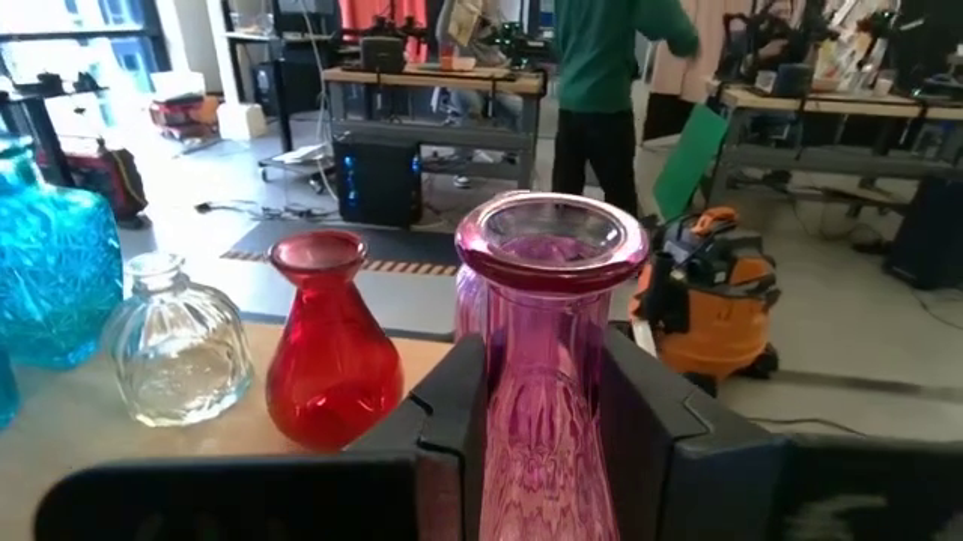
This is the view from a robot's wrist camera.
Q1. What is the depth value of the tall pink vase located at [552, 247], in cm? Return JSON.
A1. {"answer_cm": 10.0}

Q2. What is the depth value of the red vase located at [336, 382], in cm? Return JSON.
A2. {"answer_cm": 23.6}

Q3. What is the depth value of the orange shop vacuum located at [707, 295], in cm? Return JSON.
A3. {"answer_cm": 158.5}

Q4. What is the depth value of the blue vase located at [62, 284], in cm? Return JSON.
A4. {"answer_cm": 26.7}

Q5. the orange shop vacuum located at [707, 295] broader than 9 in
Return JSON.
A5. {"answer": true}

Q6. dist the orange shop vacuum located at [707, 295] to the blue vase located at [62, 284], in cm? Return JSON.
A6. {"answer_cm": 162.3}

